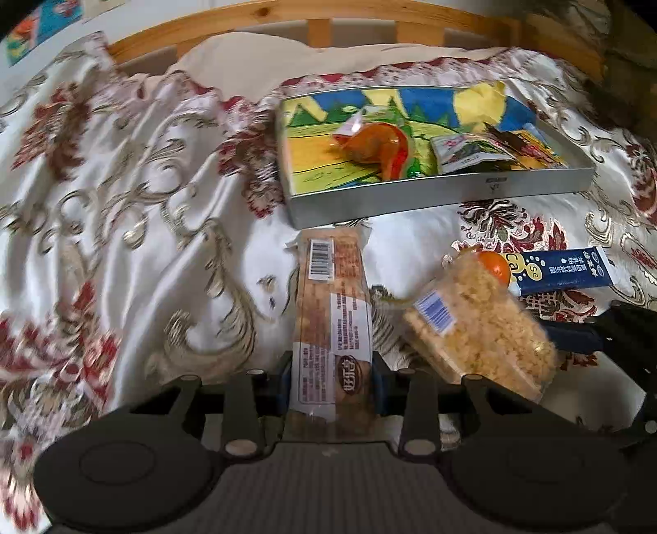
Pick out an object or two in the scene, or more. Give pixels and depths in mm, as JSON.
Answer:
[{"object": "long bar", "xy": [333, 312], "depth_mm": 150}, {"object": "tray", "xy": [435, 193], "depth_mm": 233}]

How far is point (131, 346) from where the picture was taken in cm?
12.8

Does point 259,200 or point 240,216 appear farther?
point 259,200

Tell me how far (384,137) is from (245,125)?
17.6 cm

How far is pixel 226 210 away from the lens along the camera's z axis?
0.209 metres

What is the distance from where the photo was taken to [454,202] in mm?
242

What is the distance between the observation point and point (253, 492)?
0.146ft

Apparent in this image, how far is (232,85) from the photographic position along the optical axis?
0.387 metres

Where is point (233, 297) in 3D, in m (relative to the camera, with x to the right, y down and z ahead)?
(-0.063, 0.007, 0.188)

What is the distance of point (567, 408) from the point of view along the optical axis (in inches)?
5.50

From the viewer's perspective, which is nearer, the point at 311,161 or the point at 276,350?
the point at 276,350

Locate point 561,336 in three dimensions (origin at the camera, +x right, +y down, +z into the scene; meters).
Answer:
(0.138, 0.030, 0.142)

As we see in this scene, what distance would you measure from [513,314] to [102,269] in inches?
10.81

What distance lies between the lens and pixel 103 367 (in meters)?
0.146

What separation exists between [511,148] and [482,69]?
1.063 feet

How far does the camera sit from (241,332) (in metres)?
0.174

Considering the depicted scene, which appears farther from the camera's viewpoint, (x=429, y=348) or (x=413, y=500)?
(x=429, y=348)

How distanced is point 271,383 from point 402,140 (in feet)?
0.750
